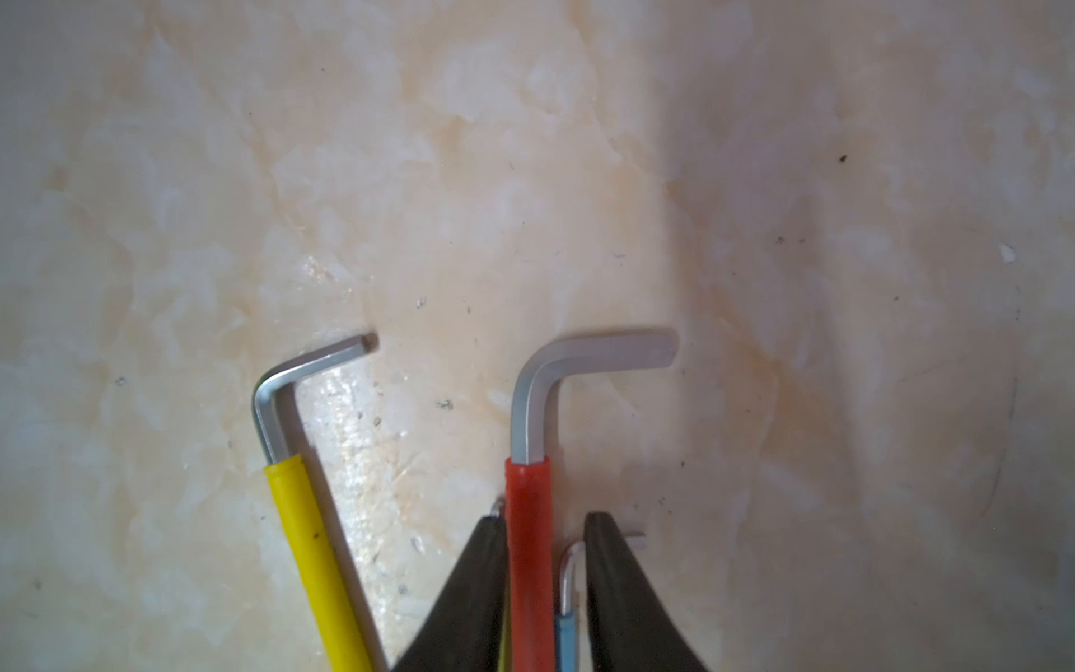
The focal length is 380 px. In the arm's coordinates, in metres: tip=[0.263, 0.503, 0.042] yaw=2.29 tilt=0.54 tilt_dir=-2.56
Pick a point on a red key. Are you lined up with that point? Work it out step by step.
Red key: pixel (527, 488)
Going straight down, the gripper lands at: (538, 524)
Error right in the picture ≈ -0.002 m
Error up in the picture ≈ 0.010 m
Picture right, in the arm's axes = (cos(yaw), sin(yaw)) = (cos(2.29), sin(2.29)) = (-0.659, 0.752)
Picture up, in the arm's axes = (-sin(yaw), cos(yaw)) = (-0.752, -0.659)
Move = error right × picture right + error up × picture up = -0.002 × (-0.659, 0.752) + 0.010 × (-0.752, -0.659) = (-0.006, -0.008) m
Goal = tip + move = (0.263, 0.503) + (-0.006, -0.008) = (0.257, 0.495) m
Length of the move = √((-0.006)² + (-0.008)²) = 0.010 m
Lined up (within 0.02 m)? 0.010 < 0.02, so yes
